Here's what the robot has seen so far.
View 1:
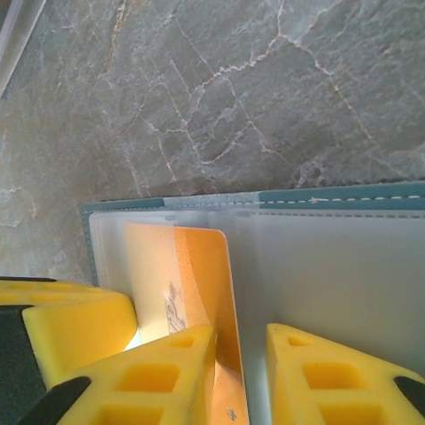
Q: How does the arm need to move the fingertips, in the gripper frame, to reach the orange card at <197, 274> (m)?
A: Left by 0.013 m, then up by 0.010 m, then forward by 0.016 m.
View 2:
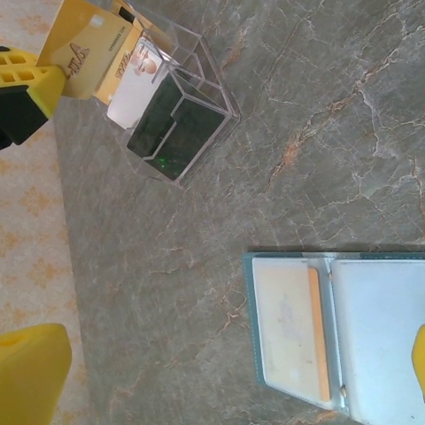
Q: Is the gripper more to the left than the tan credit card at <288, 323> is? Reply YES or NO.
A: YES.
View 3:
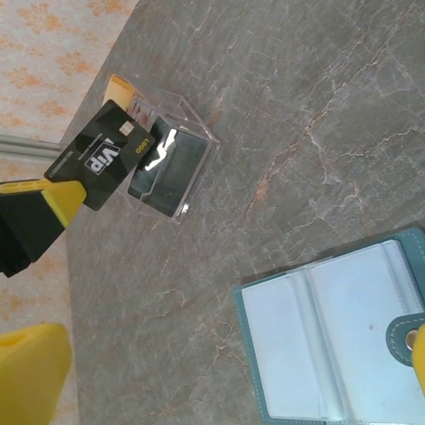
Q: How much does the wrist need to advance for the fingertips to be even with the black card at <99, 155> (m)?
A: 0.219 m.
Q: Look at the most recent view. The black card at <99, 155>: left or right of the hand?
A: Left.
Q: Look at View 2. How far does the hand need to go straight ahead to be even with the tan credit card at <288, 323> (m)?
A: 0.110 m.
